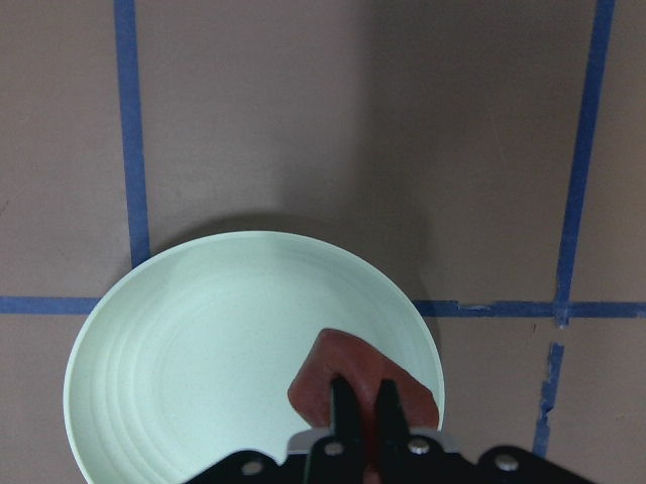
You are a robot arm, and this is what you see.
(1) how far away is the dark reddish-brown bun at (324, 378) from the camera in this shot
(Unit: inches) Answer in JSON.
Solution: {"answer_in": 6.3}
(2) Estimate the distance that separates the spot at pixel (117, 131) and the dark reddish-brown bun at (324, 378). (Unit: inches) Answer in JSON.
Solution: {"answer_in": 6.5}
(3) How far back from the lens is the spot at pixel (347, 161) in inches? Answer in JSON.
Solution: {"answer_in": 9.8}
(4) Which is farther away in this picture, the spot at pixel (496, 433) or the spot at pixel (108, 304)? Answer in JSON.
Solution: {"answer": "spot at pixel (496, 433)"}
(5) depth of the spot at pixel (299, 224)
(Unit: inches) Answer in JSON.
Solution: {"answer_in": 10.0}
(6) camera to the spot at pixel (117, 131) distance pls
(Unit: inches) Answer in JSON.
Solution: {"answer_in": 9.3}
